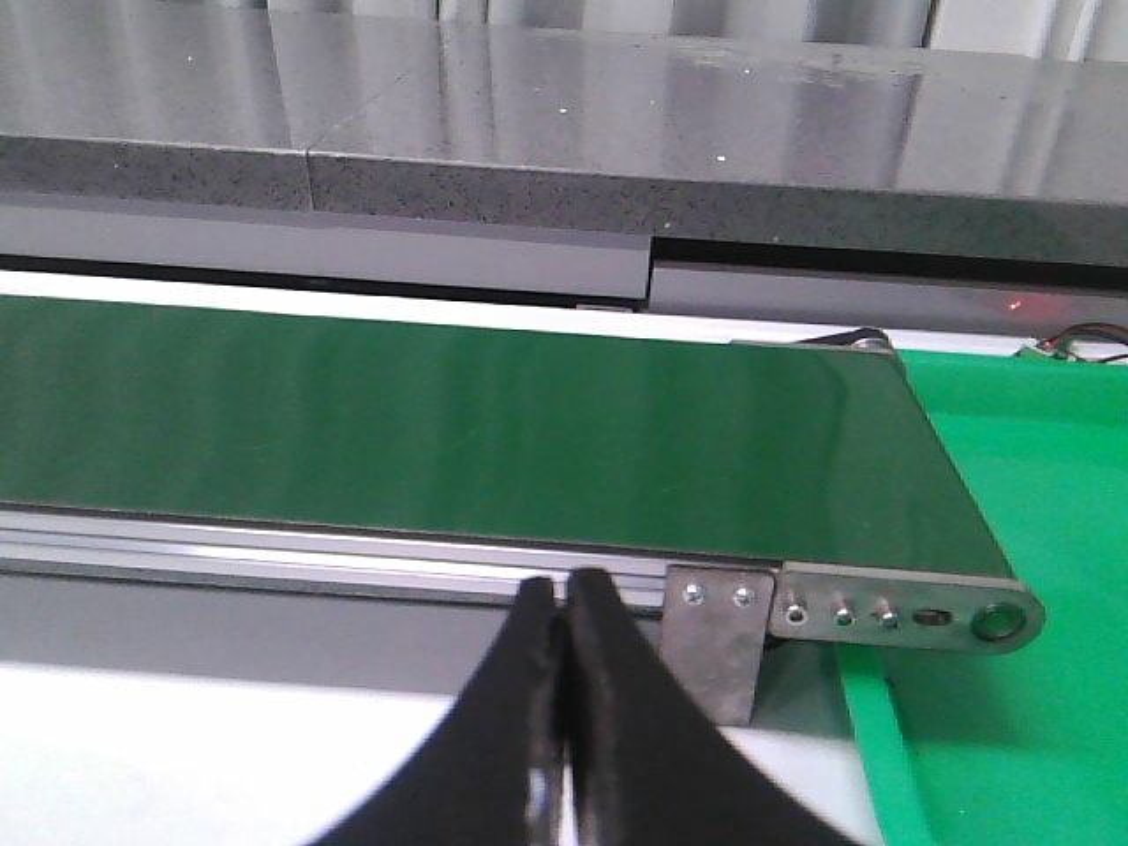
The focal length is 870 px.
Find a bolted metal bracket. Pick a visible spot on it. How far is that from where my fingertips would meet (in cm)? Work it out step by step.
Where the fingertips would meet: pixel (580, 640), depth: about 11.7 cm
Bolted metal bracket: pixel (714, 612), depth: about 27.6 cm
Ahead = object depth - fingertip depth = 27.6 - 11.7 = 15.9 cm
Right of the fingertips: about 4.7 cm
Down from the fingertips: about 3.5 cm
Distance = sqrt(ahead^2 + right^2 + down^2) = sqrt(15.9^2 + 4.7^2 + 3.5^2) = 16.9 cm
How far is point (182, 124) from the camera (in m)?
0.576
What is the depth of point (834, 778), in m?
0.287
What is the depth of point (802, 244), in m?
0.544
